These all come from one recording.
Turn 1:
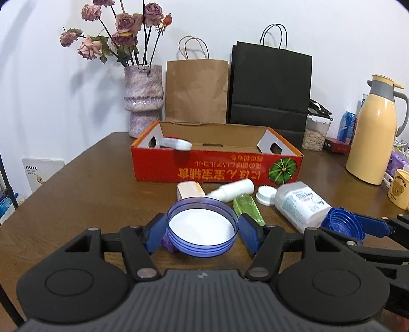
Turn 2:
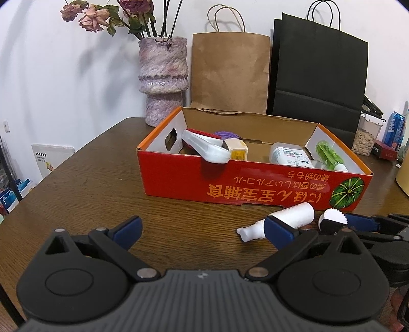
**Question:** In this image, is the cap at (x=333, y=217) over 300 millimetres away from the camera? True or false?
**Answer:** false

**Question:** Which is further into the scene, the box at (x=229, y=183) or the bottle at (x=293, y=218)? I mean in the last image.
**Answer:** box

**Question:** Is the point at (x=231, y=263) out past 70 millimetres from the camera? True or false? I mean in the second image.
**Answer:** true

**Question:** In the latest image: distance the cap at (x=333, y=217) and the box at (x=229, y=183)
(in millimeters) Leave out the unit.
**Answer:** 136

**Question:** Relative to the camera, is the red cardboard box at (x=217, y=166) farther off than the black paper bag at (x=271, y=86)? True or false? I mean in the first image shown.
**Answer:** false

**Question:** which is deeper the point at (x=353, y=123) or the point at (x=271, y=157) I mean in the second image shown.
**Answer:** point at (x=353, y=123)

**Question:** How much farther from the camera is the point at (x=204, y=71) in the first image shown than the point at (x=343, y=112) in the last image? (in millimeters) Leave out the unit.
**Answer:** 172

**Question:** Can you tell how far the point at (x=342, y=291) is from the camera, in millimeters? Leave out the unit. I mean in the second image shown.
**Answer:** 39

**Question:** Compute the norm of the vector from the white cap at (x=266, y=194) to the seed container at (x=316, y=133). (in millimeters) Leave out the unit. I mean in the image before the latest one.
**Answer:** 416

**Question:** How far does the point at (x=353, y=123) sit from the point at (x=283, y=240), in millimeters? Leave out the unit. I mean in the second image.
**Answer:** 464

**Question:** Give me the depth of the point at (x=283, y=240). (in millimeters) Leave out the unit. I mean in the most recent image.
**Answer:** 104

